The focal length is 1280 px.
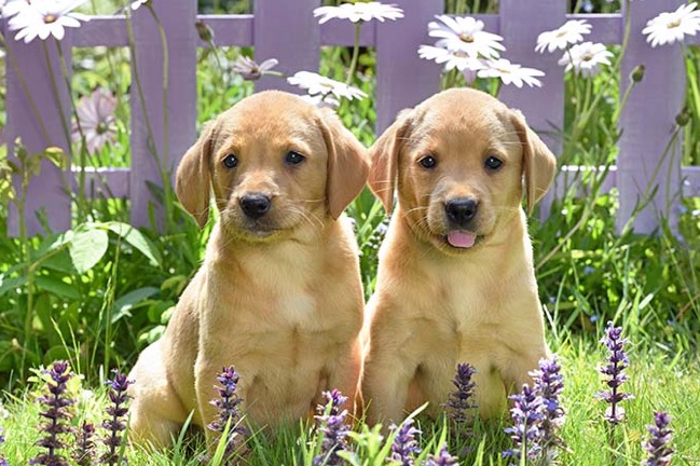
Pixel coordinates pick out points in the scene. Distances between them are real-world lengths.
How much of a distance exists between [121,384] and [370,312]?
111 cm

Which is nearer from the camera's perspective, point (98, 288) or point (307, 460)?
point (307, 460)

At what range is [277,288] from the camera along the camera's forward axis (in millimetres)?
3773

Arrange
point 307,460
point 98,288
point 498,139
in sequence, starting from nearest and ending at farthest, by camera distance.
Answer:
point 307,460 → point 498,139 → point 98,288

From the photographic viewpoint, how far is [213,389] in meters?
3.68

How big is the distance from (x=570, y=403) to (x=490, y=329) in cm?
40

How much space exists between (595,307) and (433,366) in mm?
1801

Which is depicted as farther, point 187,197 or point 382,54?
point 382,54

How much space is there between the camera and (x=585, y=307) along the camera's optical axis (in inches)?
205

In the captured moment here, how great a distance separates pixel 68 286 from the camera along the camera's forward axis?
5026 millimetres

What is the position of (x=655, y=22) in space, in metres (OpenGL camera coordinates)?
(1.31, 0.90, -5.47)

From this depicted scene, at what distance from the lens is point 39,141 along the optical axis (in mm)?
5823

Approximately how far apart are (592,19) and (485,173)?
235cm

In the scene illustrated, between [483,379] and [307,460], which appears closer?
[307,460]

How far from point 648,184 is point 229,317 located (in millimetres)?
2562

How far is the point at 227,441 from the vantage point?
2.99m

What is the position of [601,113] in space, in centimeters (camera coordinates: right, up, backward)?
(134, 64, -685)

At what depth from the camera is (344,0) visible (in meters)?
8.93

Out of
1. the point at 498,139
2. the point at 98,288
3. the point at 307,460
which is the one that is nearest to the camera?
the point at 307,460

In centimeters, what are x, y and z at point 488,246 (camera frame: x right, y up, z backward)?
(42, -4, -385)

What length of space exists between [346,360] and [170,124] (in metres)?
2.31

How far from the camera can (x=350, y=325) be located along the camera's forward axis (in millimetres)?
3768

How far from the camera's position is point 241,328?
146 inches
